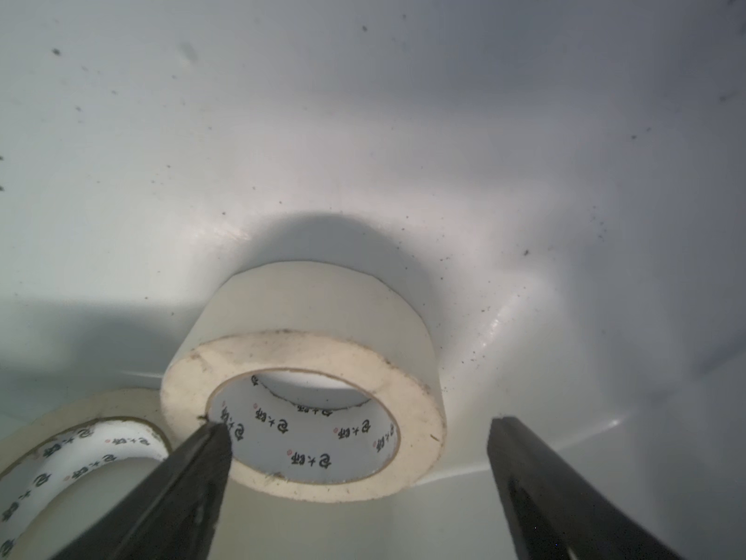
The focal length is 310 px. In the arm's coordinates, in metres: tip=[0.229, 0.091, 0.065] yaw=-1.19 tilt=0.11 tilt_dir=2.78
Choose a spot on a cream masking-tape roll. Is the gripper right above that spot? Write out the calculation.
Cream masking-tape roll: at (305, 362)
Spot straight below the gripper: (357, 394)
Error right in the image ≈ -0.018 m
Error up in the image ≈ 0.015 m
Image right, in the arm's axes = (cos(yaw), sin(yaw)) = (cos(-1.19), sin(-1.19)) = (0.372, -0.928)
Image up, in the arm's axes = (-sin(yaw), cos(yaw)) = (0.928, 0.372)
Move = error right · image right + error up · image up = -0.018 · (0.372, -0.928) + 0.015 · (0.928, 0.372) = (0.007, 0.022) m
New position = tip + move = (0.229, 0.091) + (0.007, 0.022) = (0.236, 0.113) m
Length of the move = √(0.007² + 0.022²) = 0.023 m
Lined up (within 0.02 m)? 0.023 ≥ 0.02, so no
